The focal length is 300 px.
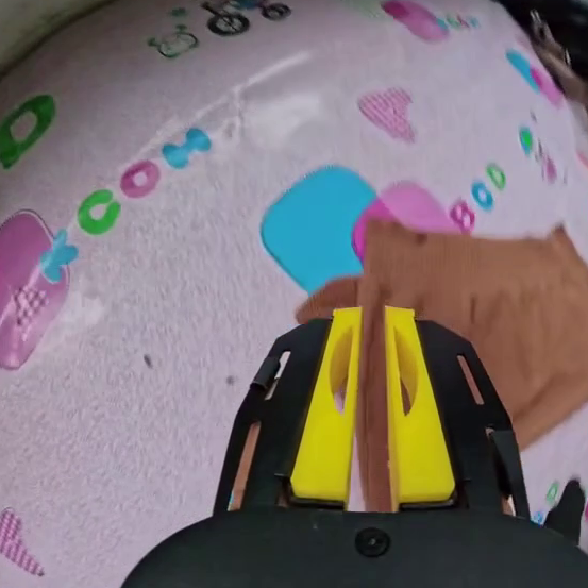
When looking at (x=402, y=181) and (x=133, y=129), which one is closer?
(x=133, y=129)

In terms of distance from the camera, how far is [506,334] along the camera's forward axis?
281 millimetres

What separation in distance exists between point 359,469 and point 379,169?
0.30 meters

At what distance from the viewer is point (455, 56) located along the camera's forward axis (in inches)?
14.34

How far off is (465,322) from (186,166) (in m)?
0.31

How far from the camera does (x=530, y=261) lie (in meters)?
0.32

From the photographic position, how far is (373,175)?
0.960 feet

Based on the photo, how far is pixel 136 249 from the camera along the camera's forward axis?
24.2cm

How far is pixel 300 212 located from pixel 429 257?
0.451ft

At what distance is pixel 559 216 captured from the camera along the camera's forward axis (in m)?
0.36

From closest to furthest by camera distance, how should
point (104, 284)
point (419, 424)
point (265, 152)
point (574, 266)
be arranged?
point (419, 424), point (104, 284), point (265, 152), point (574, 266)

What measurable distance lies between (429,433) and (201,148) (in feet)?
0.94

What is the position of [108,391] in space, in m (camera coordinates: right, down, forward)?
(-0.158, 0.076, 0.222)

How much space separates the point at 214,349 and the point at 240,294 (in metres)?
0.05

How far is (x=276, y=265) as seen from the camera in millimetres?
261

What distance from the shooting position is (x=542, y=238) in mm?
341

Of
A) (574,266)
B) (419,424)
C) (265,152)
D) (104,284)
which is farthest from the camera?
(574,266)

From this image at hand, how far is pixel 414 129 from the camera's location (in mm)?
315

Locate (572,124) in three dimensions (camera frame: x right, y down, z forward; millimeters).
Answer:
(627, -432, 439)

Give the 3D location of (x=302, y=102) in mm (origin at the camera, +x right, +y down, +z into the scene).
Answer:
(0, -205, 289)

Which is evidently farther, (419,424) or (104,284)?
(104,284)

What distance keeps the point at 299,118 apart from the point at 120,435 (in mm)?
336

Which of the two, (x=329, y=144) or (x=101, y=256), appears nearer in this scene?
(x=101, y=256)
